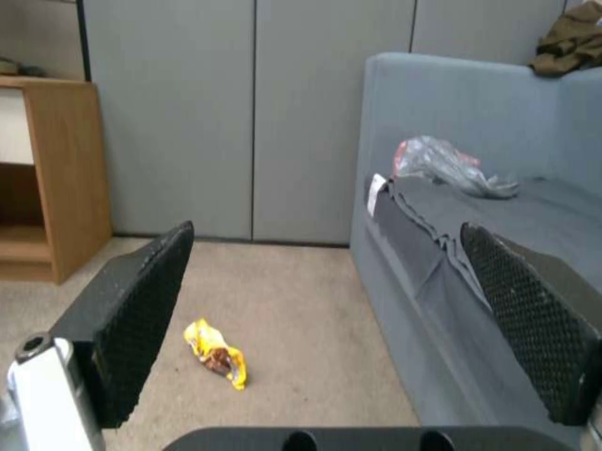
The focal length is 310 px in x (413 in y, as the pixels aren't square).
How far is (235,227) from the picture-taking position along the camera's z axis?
1.330 meters

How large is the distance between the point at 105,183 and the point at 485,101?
4.653ft

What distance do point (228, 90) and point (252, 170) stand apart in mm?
249

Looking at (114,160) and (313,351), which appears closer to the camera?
(313,351)

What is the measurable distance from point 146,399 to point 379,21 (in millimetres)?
1137

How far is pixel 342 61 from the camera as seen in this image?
115.0cm

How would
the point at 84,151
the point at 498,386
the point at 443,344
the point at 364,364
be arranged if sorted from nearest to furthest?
the point at 498,386 < the point at 443,344 < the point at 364,364 < the point at 84,151

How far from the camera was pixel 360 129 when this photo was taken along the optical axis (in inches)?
44.33

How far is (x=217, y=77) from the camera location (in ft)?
3.749

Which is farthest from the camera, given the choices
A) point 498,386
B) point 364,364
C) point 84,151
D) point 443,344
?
point 84,151

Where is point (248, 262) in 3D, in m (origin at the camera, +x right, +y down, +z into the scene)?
(-0.202, 0.109, 1.168)

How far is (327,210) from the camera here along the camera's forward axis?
1.329m

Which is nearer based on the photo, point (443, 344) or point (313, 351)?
point (443, 344)

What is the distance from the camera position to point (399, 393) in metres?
0.704

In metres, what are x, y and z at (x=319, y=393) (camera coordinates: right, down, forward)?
(0.040, 0.284, 0.679)

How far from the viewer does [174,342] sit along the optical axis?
78.2 cm

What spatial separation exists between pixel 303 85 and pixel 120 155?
74.3 centimetres

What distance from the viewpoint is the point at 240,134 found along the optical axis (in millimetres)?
1214

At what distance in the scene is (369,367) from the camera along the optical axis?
2.510 ft

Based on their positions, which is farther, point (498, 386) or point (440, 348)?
point (440, 348)

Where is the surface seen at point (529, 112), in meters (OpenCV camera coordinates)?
(0.798, -0.293, 1.059)

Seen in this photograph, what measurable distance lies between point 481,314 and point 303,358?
465 mm

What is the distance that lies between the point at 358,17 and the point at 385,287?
0.759 metres
